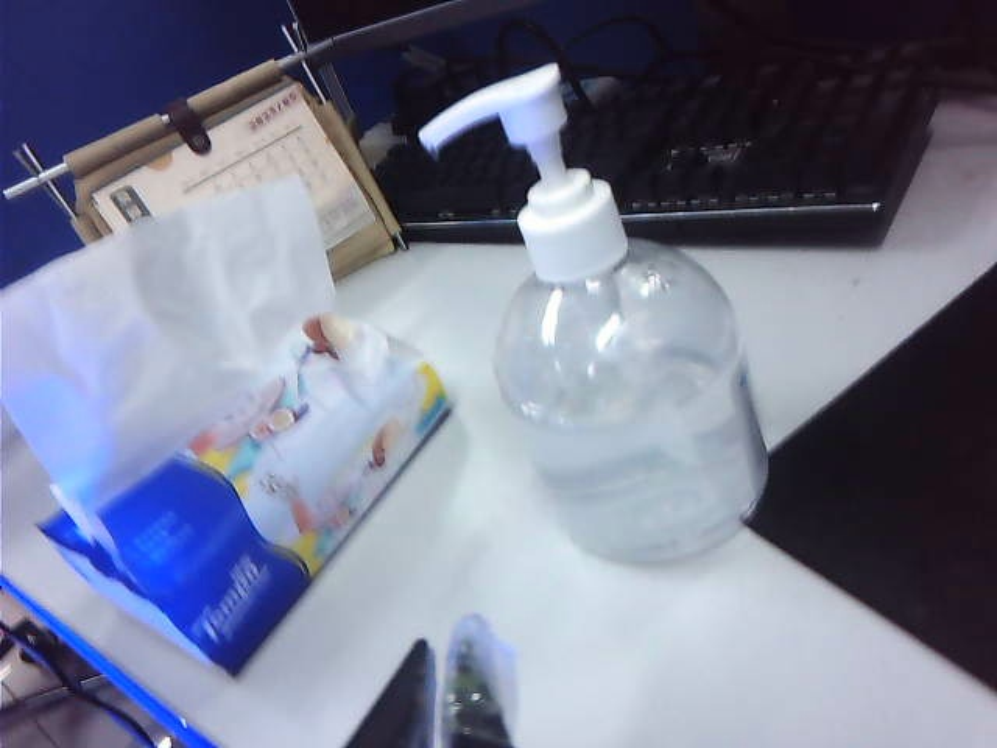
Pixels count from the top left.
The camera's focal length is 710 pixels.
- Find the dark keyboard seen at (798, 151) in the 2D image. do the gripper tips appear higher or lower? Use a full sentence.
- The gripper tips are lower in the 2D image.
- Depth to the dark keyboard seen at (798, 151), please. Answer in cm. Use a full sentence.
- The dark keyboard appears at a camera distance of 37 centimetres.
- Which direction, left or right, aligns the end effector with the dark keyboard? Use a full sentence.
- Measured against the claw, the dark keyboard lies right.
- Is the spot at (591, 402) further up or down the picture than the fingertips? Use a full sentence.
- The spot at (591, 402) is further up in the picture.
